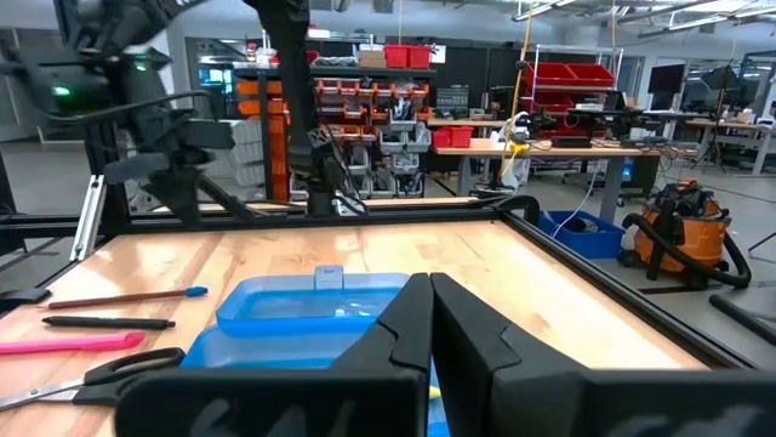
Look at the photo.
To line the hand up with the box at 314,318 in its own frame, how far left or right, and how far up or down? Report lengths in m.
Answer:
Left 0.090 m and down 0.187 m
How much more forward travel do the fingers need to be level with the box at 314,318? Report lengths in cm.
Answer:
Approximately 25.5 cm
